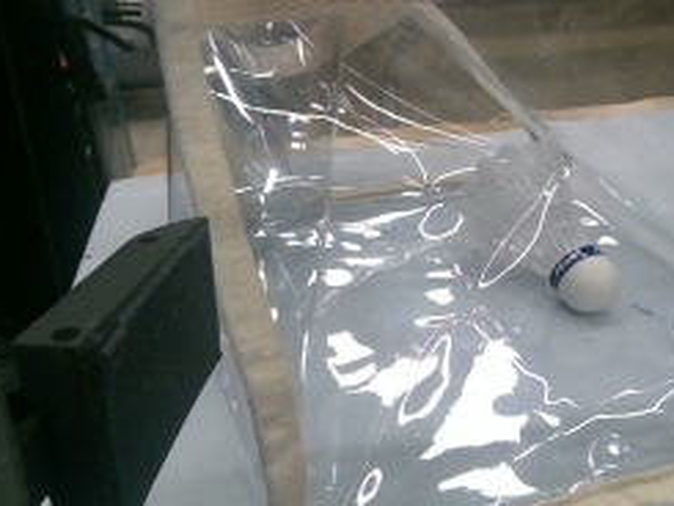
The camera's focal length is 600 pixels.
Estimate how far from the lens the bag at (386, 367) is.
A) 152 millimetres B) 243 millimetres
B

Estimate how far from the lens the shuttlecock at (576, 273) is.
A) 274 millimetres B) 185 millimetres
A

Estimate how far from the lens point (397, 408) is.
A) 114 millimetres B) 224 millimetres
B

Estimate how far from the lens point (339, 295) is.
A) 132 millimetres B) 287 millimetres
B

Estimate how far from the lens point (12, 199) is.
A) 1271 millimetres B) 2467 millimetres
A

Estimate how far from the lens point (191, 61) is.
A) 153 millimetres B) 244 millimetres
A

